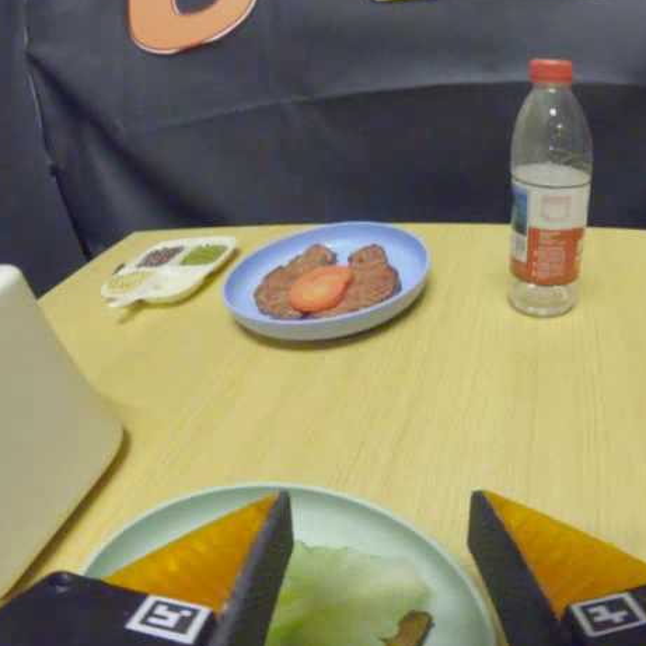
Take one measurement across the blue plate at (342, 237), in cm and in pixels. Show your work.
True size ≈ 20.7 cm
Opposite edges: (225, 302), (429, 262)
Apparent size = √((429 - 225)² + (302 - 262)²) = 208 px
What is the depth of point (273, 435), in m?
0.288
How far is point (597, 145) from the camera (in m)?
0.564
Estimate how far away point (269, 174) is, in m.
0.720
